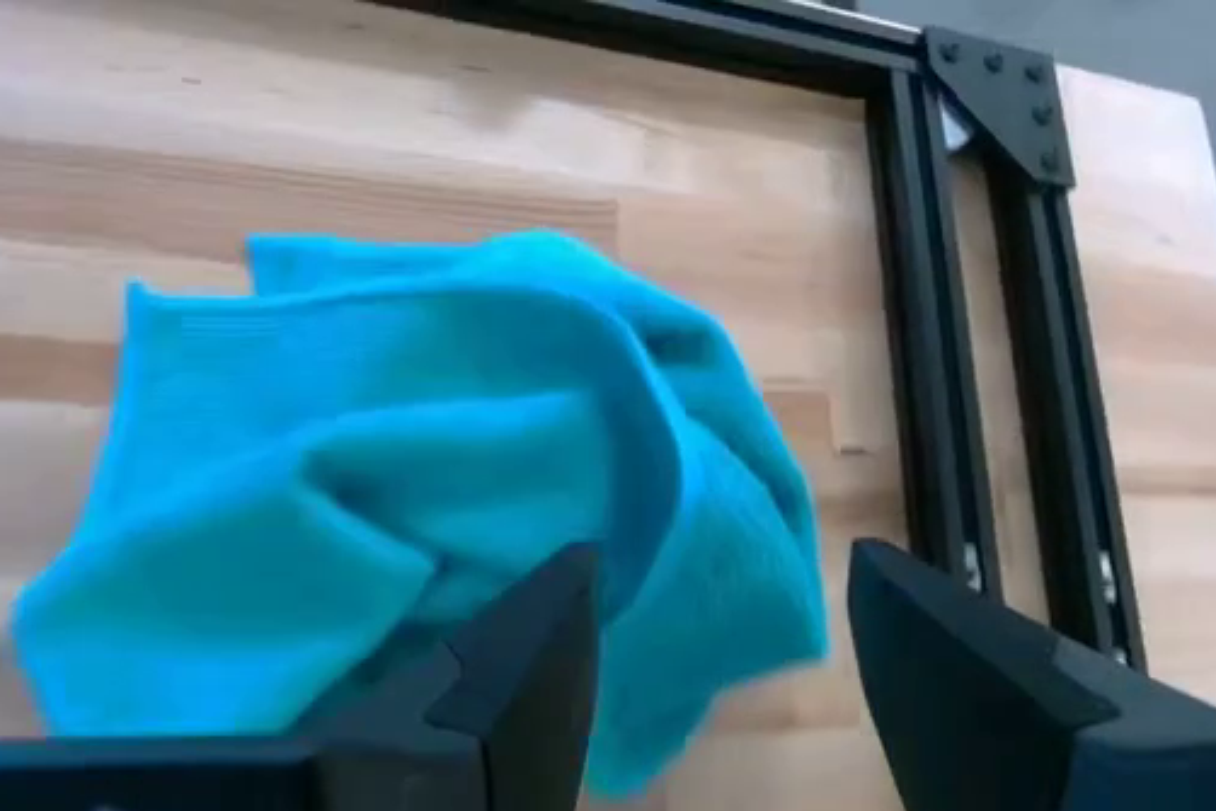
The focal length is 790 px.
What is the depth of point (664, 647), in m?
0.19
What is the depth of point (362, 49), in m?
0.25
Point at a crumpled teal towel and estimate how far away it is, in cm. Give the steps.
Location: (429, 533)
Endpoints: (100, 460), (817, 540)
Size in the image = √((817 - 100)² + (540 - 460)²) = 721 px
Physical size ≈ 18.7 cm
Depth = focal length · physical size / size in the image = 790 · 18.7 / 721 = 20.5 cm
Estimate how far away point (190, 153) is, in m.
0.23
